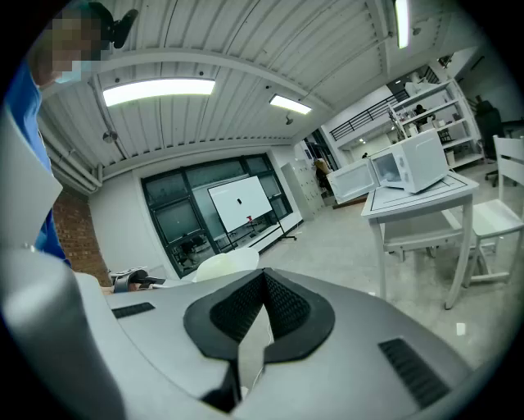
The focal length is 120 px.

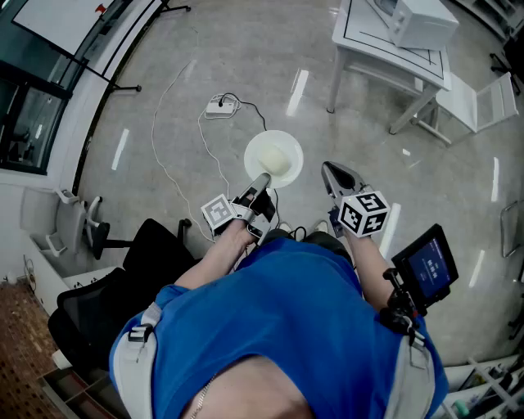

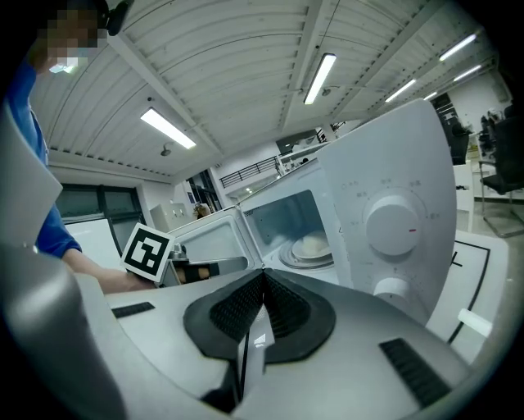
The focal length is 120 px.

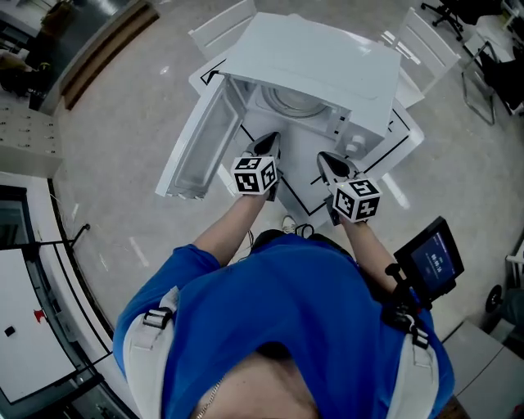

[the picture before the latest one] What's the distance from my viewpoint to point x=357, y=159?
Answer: Looks like 0.07 meters.
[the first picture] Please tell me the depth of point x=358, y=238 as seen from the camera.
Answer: I'd estimate 1.32 meters.
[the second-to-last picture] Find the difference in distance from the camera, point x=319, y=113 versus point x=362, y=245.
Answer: Looks like 2.36 meters.
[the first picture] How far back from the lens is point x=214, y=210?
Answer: Its depth is about 2.38 meters.
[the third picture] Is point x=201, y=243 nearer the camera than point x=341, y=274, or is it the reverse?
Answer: Point x=341, y=274 is closer.
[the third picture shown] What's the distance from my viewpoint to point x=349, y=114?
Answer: I'd say 2.36 meters.
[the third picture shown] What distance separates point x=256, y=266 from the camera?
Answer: 0.40 meters.
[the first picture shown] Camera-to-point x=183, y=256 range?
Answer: The depth is 1.89 meters.
